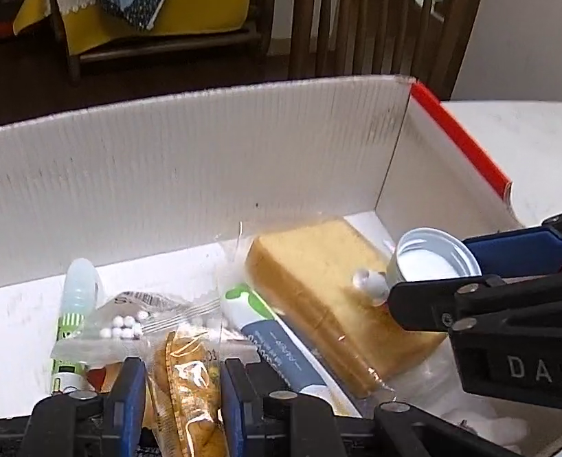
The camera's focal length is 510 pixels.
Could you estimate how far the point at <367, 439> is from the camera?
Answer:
10 cm
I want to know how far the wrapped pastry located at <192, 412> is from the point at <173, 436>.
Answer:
1 cm
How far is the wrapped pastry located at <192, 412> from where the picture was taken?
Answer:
14 cm
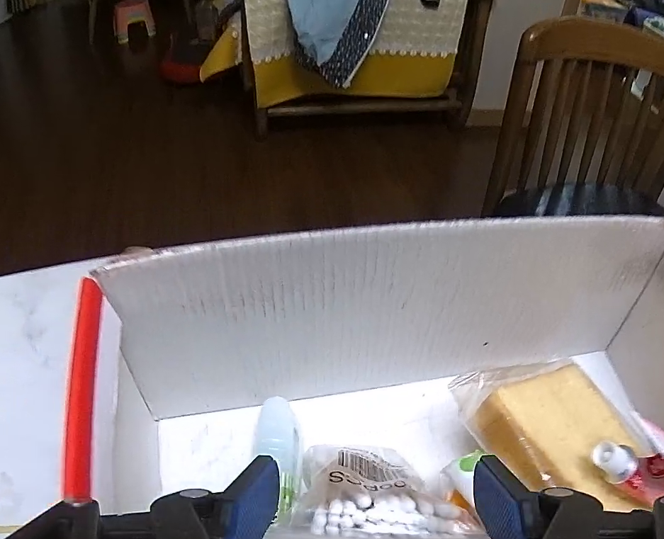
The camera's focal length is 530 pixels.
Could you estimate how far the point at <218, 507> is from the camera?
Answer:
10 cm
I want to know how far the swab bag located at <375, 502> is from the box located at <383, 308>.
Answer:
9 cm
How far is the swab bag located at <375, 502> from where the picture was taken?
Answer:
17 cm
